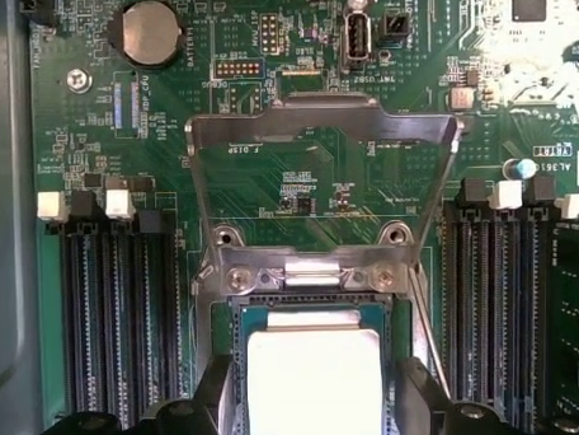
What's the length of the vector from point (6, 195) to the green board @ (291, 68) (centimeters)? Just the number.
Answer: 9.8
Next, the distance between the cpu @ (315, 394) and point (490, 56). Report lengths in centimeters. Just the number.
Answer: 12.3
Estimate how far from the lens the cpu @ (315, 394) is. Report lengths in centimeters. Just the number.
Answer: 15.9
From this vantage point, how far off is the green board @ (291, 68) (centimeters)? Just the number.
Answer: 16.2
Which has the lower depth value, point (166, 380) or point (431, 386)?
Answer: point (431, 386)
How far is point (166, 380) to point (540, 303) (centimeters)? Just the number.
Answer: 12.5
Looking at this photo, what's the depth of point (66, 36) (centimeters)? Just the number.
Answer: 16.0
